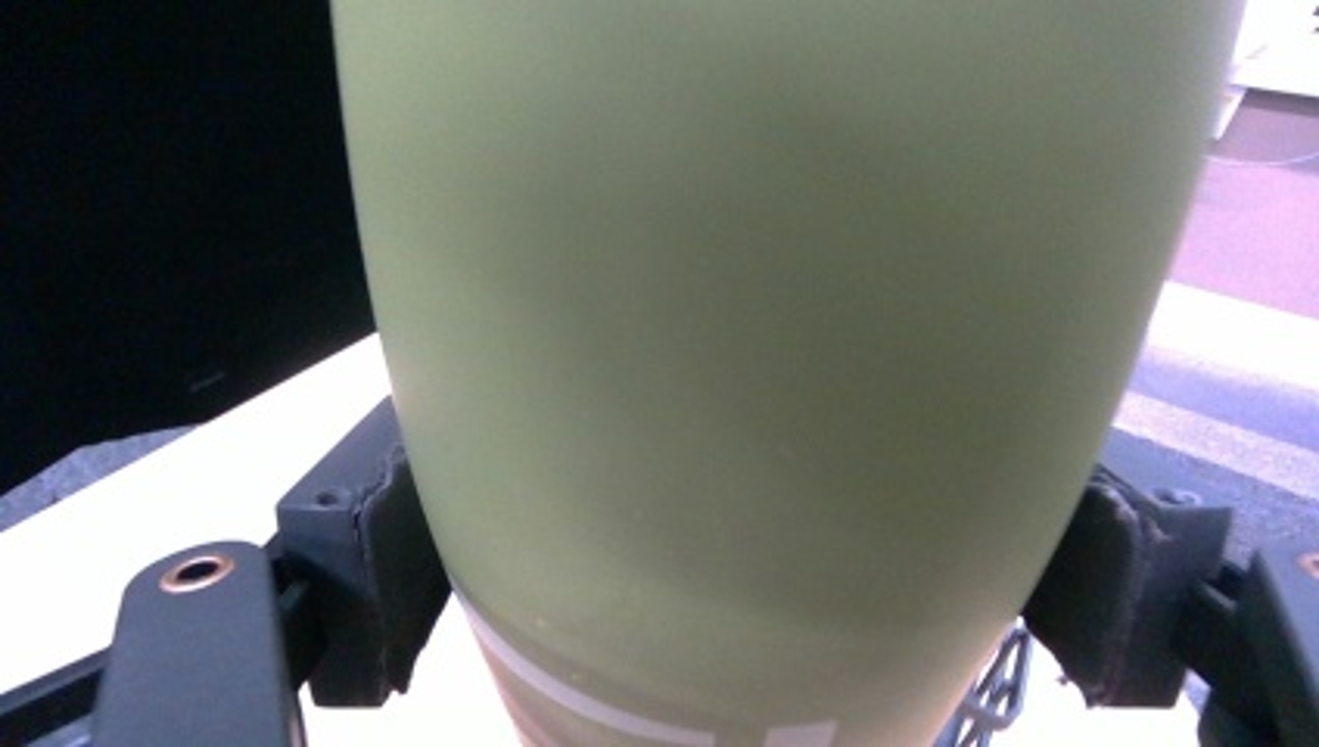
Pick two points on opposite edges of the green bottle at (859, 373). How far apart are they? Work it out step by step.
Actual size ≈ 5.9 cm
Edge pixels: (390, 373), (1127, 373)
Size in pixels = 1127 - 390 = 737 px
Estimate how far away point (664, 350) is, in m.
0.044
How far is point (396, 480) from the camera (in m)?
0.074
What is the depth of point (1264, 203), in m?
1.172
